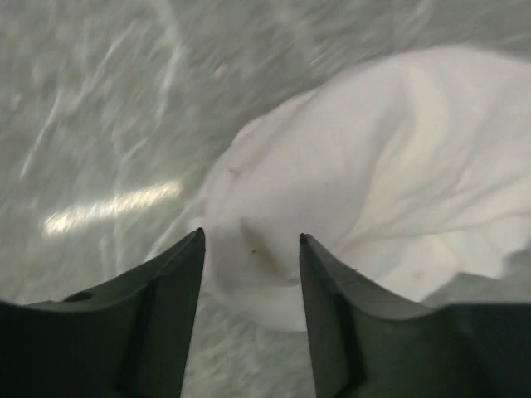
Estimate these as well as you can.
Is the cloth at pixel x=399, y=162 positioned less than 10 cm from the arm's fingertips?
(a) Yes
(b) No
(b)
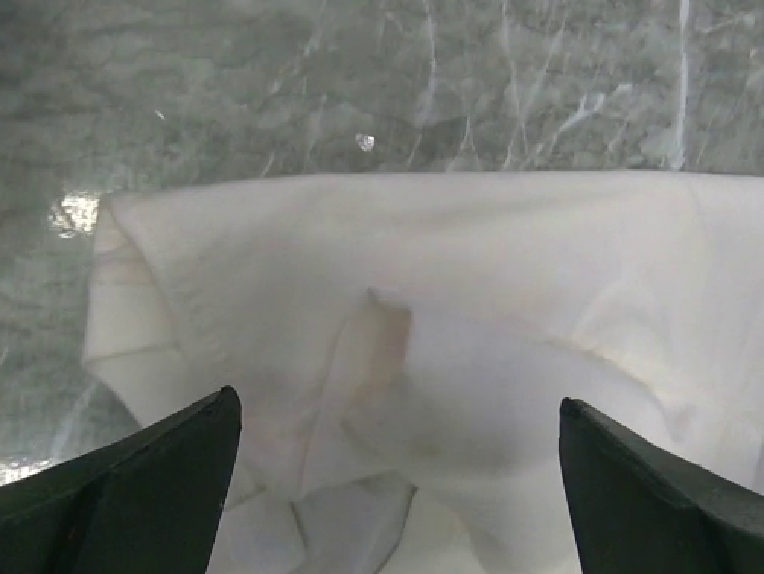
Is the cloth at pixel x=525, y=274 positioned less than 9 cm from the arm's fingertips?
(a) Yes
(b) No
(b)
